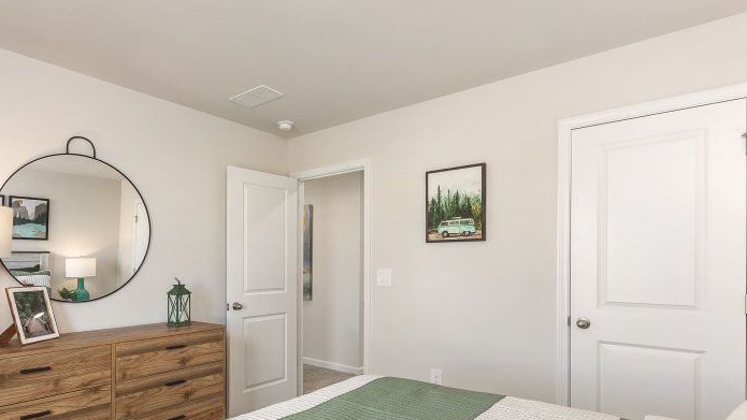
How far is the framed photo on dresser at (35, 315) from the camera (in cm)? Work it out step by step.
Opposite edges: (25, 286), (40, 341)
Physical size: about 30.6 cm
Apparent size = sqrt((40 - 25)^2 + (341 - 286)^2) = 57 px
Focal length: about 440 px
Depth = focal length * physical size / apparent size = 440 * 30.6 / 57 = 236.2 cm
